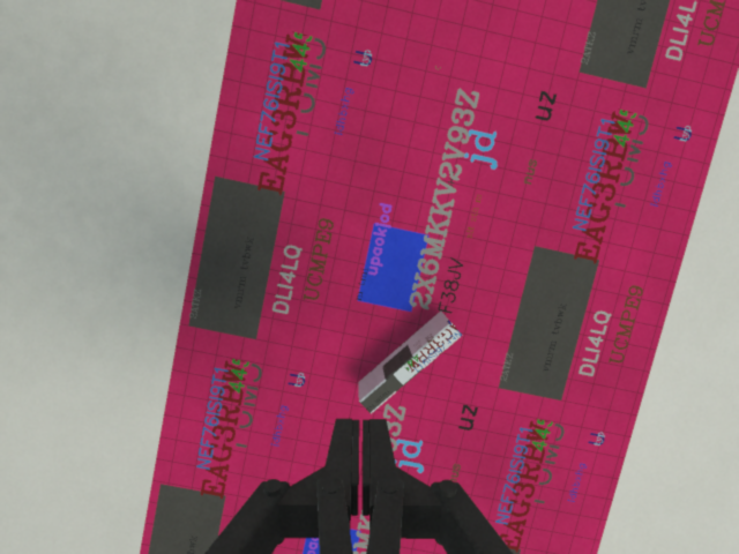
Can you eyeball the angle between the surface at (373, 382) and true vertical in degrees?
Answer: roughly 1°
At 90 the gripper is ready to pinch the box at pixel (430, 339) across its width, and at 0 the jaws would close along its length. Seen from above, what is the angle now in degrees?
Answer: roughly 42°
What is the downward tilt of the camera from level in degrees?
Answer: roughly 82°
